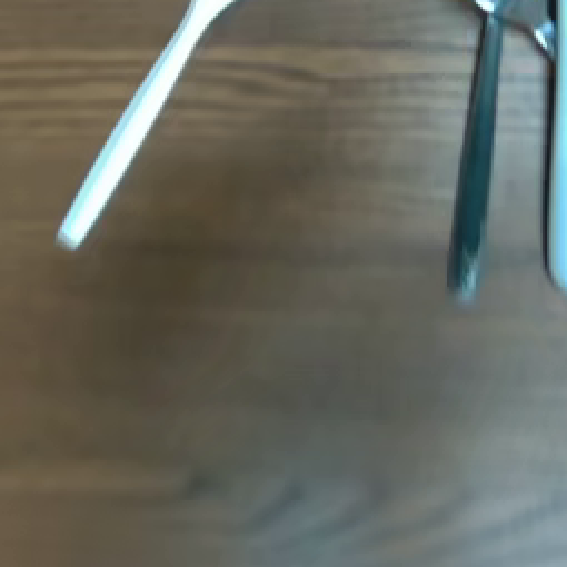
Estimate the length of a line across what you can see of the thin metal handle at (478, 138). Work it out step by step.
Physical size: about 9.9 cm
Edge pixels: (460, 298), (493, 16)
Size in the image = sqrt((493 - 460)^2 + (298 - 16)^2) = 284 px
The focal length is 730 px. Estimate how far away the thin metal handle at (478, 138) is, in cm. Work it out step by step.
Depth = focal length * physical size / size in the image = 730 * 9.9 / 284 = 25.4 cm
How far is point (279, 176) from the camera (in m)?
0.263
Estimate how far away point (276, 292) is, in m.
0.267
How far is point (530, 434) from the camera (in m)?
0.258
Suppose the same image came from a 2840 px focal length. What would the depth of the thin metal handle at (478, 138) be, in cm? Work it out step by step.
Depth = focal length * physical size / size in the image = 2840 * 9.9 / 284 = 99.0 cm
